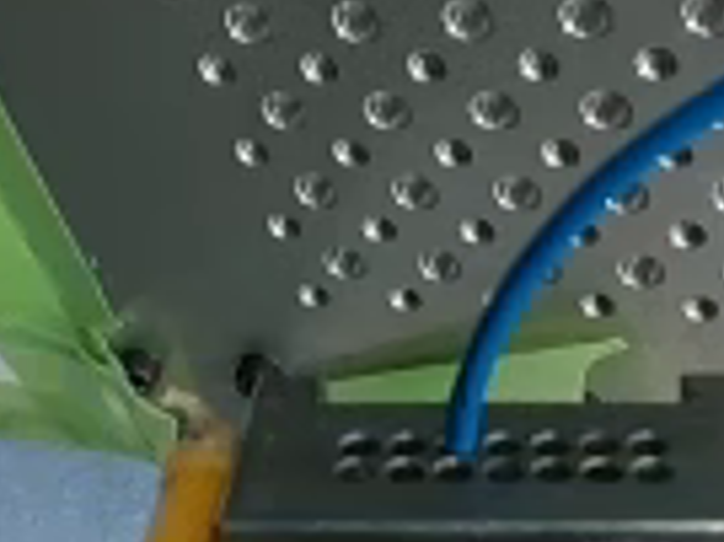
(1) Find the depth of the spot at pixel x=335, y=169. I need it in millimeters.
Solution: about 307 mm
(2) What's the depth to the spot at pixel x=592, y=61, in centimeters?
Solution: about 26.8 cm
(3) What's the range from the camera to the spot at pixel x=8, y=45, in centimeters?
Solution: about 30.8 cm
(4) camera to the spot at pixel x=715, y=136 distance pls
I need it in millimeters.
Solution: about 273 mm
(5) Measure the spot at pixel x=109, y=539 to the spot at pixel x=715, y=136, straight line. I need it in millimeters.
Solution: about 242 mm
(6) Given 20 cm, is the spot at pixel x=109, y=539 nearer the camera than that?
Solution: no
